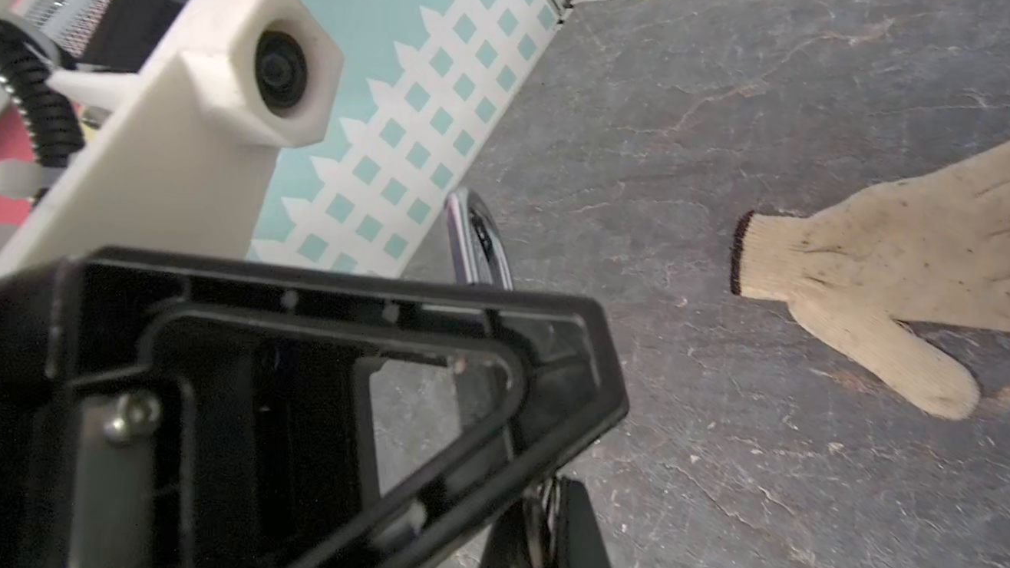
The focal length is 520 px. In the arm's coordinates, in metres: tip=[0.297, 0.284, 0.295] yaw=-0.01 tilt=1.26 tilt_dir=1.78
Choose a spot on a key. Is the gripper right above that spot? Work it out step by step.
Key: pixel (542, 528)
Going straight down, the gripper lands at: (539, 522)
Gap right in the picture ~ 0.008 m
Gap up in the picture ~ -0.004 m
Picture right, in the arm's axes = (cos(yaw), sin(yaw)) = (cos(-0.01), sin(-0.01)) = (1.000, -0.010)
Picture up, in the arm's axes = (-sin(yaw), cos(yaw)) = (0.010, 1.000)
Move = gap right * picture right + gap up * picture up = 0.008 * (1.000, -0.010) + (-0.004) * (0.010, 1.000) = (0.008, -0.004) m
Target = tip + move = (0.297, 0.284) + (0.008, -0.004) = (0.305, 0.280) m
Distance to move = sqrt(0.008**2 + (-0.004)**2) = 0.009 m
Lined up (within 0.02 m)? 0.009 < 0.02, so yes
